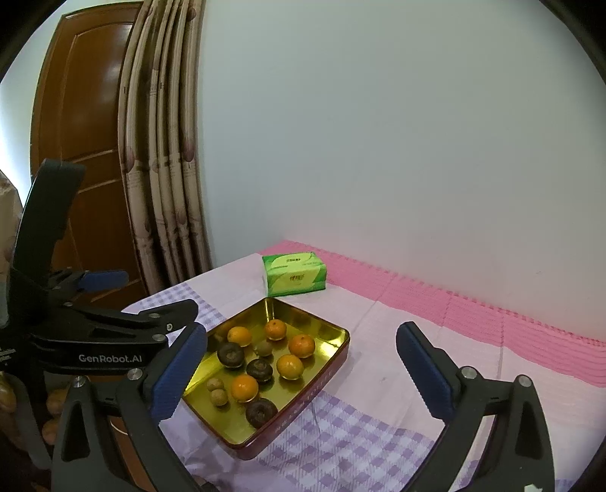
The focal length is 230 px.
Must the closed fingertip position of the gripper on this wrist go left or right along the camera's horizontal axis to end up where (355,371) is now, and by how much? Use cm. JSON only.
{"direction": "right", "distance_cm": 8.0}

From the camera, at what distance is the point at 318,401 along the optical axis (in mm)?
270

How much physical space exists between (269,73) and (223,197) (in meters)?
0.597

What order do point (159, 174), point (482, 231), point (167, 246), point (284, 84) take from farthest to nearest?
point (167, 246) → point (159, 174) → point (284, 84) → point (482, 231)

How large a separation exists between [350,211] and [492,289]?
0.435 metres

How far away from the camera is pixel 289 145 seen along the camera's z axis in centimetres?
69.0

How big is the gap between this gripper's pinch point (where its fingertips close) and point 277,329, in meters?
0.261

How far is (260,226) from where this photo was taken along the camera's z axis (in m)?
0.910

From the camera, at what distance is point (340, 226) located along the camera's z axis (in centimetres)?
66.6

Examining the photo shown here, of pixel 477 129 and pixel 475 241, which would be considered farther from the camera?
pixel 475 241

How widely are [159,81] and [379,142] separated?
3.742ft

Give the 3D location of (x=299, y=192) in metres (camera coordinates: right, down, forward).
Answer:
(-0.005, -0.204, 0.724)

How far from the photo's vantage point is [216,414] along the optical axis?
24.3 cm

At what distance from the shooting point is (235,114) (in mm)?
806

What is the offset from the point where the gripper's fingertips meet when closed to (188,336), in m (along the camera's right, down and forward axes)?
(-0.051, -0.001, -0.039)

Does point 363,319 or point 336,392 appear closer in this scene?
point 336,392

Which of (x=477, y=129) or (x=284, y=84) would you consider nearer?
(x=477, y=129)

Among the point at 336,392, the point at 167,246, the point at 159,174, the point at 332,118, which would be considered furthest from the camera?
the point at 167,246

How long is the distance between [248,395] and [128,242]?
3.884 ft

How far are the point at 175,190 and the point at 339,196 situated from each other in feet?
2.945

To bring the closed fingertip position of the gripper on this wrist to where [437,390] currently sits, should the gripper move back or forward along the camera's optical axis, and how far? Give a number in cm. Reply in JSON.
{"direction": "back", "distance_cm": 6.4}

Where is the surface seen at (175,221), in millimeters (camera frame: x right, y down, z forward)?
(-676, -191, 1116)

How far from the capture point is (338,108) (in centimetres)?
53.5

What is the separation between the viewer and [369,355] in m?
0.343

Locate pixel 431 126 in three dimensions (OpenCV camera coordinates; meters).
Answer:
(0.292, -0.291, 0.404)

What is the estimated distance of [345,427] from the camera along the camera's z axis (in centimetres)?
22.8

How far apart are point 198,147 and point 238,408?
1.232 metres
